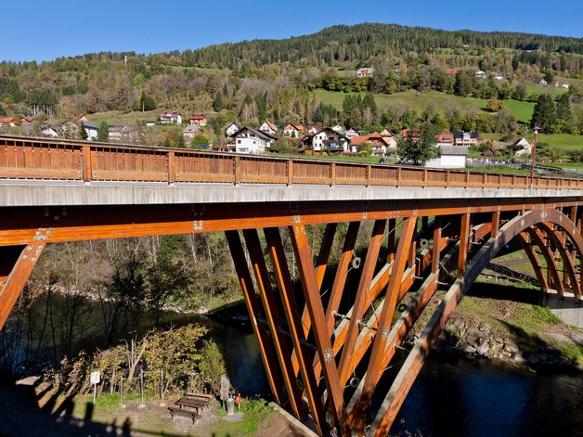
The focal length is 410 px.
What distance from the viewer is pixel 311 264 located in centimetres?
1025

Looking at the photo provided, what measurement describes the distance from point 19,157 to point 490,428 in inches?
831

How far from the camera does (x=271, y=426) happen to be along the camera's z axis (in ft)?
46.8

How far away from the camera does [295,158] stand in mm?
10486

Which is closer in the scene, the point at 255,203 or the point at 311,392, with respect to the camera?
the point at 255,203

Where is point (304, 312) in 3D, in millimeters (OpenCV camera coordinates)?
(472, 3136, 13540)

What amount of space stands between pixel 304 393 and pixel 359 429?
7.49ft

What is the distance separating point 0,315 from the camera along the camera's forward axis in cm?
668

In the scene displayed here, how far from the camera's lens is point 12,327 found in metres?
26.2

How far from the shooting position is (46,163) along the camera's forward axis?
710 centimetres

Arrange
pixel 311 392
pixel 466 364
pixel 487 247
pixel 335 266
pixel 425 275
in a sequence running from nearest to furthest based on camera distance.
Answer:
pixel 311 392 < pixel 487 247 < pixel 425 275 < pixel 466 364 < pixel 335 266

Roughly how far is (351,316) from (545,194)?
13.1 metres

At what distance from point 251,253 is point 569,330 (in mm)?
26611

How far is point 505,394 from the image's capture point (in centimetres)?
2140

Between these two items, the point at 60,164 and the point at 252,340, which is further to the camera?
the point at 252,340

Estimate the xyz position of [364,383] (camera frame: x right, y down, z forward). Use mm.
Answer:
(2274, 5125, 12407)

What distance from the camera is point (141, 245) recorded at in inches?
1563

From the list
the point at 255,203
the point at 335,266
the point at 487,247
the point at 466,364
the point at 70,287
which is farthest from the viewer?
the point at 335,266

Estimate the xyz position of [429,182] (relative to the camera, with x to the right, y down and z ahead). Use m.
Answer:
(4.69, -1.22, 13.59)

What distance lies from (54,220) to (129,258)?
23778mm

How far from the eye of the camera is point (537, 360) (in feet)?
80.8

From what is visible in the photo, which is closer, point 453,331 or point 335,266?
point 453,331

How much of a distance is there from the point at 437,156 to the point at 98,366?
59587mm
